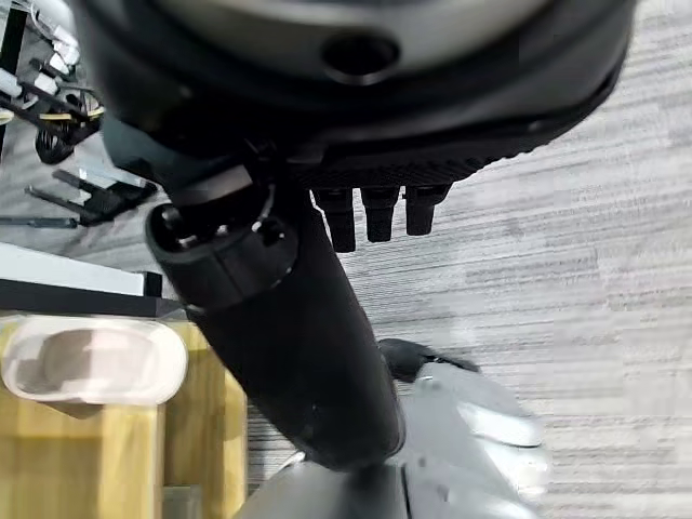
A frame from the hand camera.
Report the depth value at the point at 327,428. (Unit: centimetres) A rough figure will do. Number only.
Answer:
9
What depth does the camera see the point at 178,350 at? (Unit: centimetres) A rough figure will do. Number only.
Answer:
38
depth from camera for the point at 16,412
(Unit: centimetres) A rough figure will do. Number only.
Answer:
39
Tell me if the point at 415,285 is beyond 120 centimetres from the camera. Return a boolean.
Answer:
False
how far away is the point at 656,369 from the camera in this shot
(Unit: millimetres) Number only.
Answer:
504
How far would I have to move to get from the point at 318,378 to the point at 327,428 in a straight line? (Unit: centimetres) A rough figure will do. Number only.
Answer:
2
